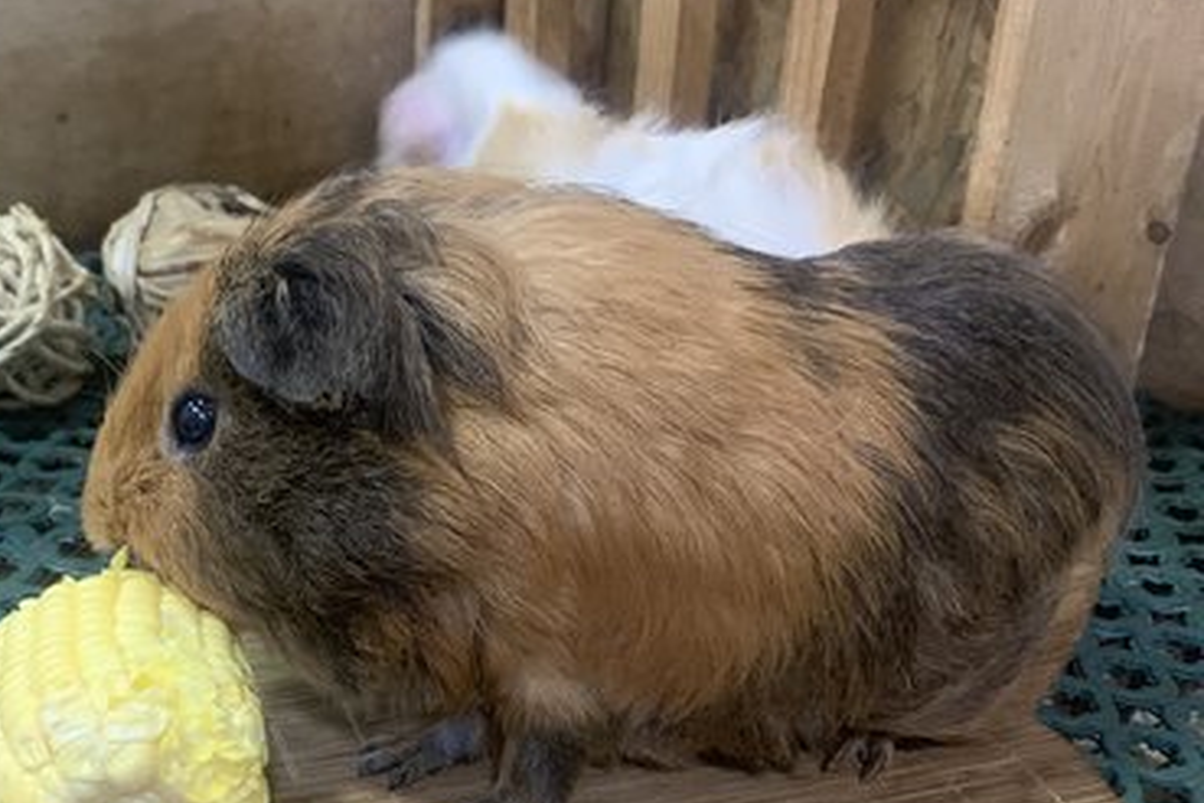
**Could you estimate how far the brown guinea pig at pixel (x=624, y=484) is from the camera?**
The brown guinea pig at pixel (x=624, y=484) is at a depth of 53.4cm.

